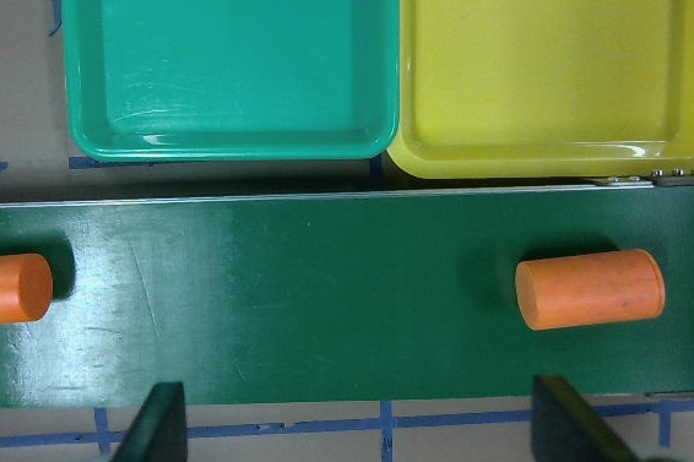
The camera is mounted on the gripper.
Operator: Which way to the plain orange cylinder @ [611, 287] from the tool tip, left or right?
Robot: Right
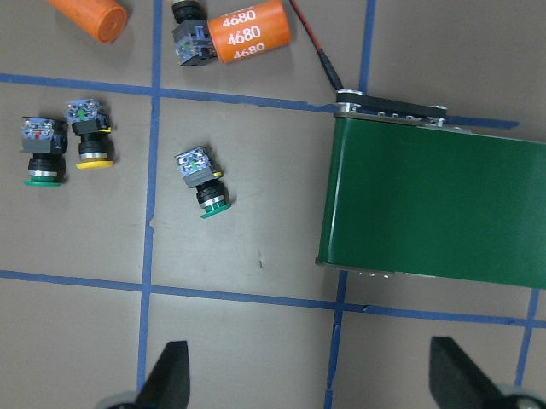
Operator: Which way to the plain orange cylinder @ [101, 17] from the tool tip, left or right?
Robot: Left
